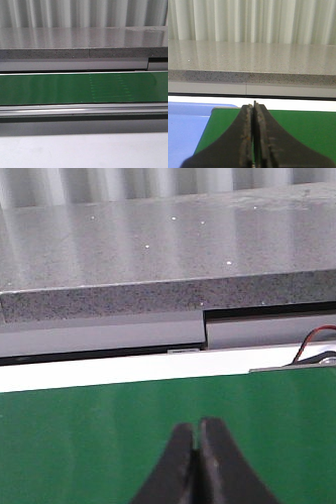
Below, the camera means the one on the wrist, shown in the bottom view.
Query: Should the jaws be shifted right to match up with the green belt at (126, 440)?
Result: nope
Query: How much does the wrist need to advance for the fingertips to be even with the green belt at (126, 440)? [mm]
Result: about 183 mm
